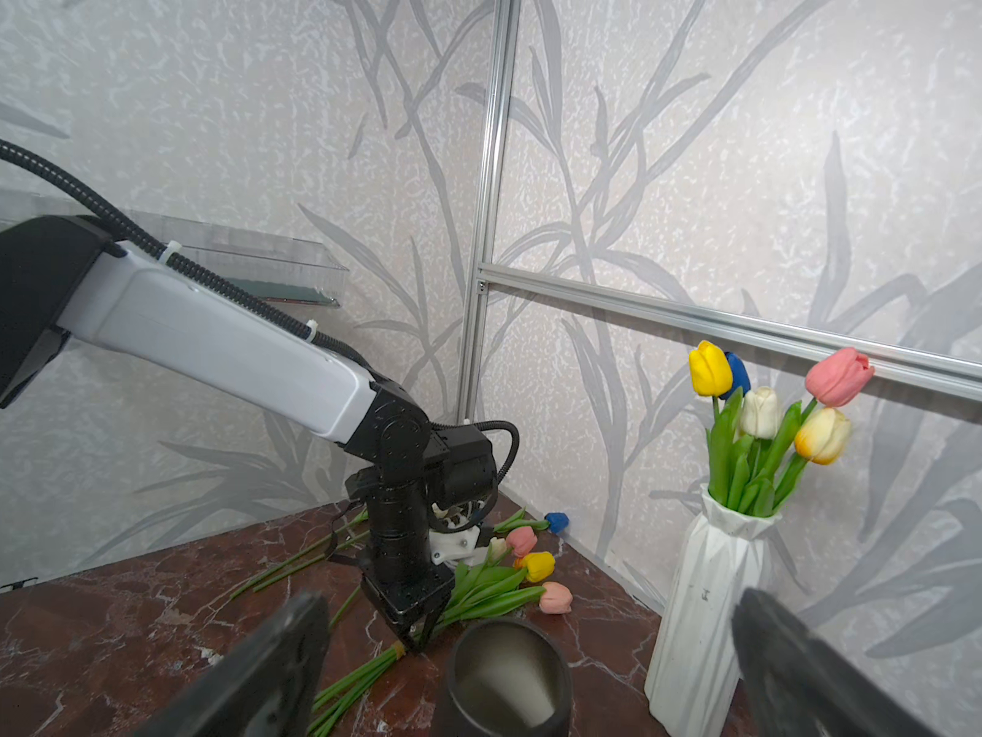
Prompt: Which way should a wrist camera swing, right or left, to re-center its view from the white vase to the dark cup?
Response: left

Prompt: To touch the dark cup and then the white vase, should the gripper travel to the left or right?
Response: right

